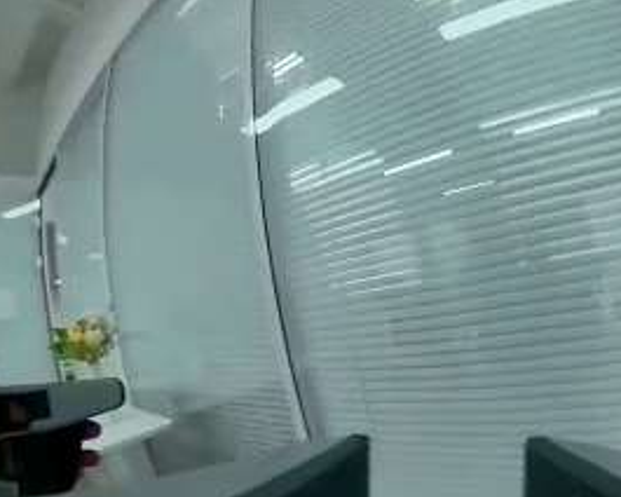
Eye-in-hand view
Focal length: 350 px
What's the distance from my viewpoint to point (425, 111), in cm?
Approximately 51.3 cm.
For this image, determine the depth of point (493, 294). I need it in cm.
Approximately 44.3 cm.
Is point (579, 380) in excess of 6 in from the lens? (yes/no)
Yes.
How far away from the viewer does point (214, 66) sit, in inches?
Approximately 36.2 in.
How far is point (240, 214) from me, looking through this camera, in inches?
Approximately 32.7 in.
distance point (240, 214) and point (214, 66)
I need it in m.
Approximately 0.412 m.
